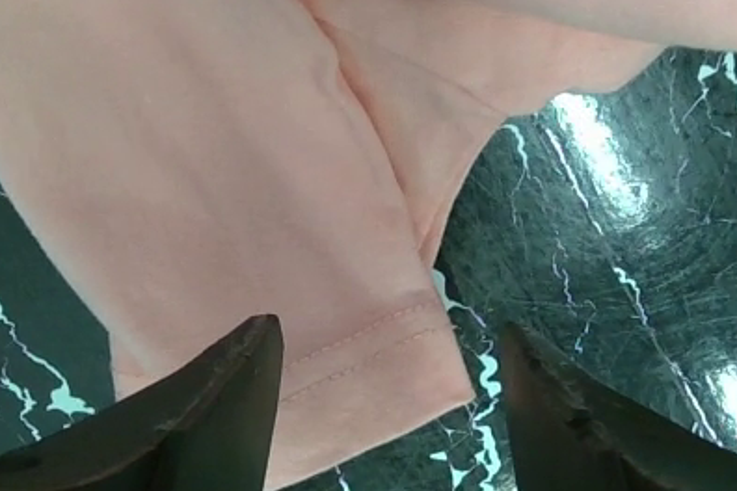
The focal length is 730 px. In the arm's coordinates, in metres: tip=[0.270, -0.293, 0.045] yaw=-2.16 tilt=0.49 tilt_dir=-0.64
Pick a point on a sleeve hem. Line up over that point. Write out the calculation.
Sleeve hem: pixel (361, 378)
Spot straight below the gripper: (388, 300)
Offset right in the picture ≈ -0.007 m
Offset up in the picture ≈ -0.019 m
Picture right, in the arm's axes = (cos(yaw), sin(yaw)) = (cos(-2.16), sin(-2.16)) = (-0.556, -0.831)
Picture up, in the arm's axes = (-sin(yaw), cos(yaw)) = (0.831, -0.556)
Move = offset right × picture right + offset up × picture up = -0.007 × (-0.556, -0.831) + (-0.019) × (0.831, -0.556) = (-0.012, 0.016) m
New position = tip + move = (0.270, -0.293) + (-0.012, 0.016) = (0.258, -0.277) m
Length of the move = √((-0.012)² + 0.016²) = 0.02000 m
Lined up before the move (within 0.02 m)? 0.02000 ≥ 0.02, so no
